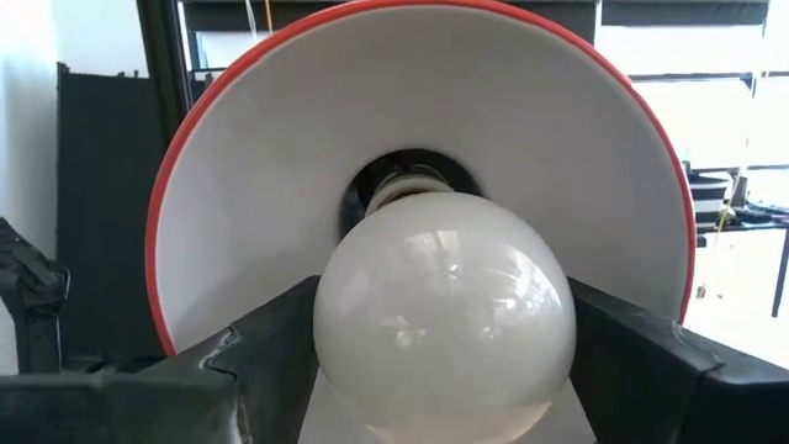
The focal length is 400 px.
Depth reading at the bulb? No need to be exact. Write numbers in words. Three inches.
Along the gripper's forward direction, how far do the fingertips have left to the red shade? No need to be exact. Write numbers in words. One inch.
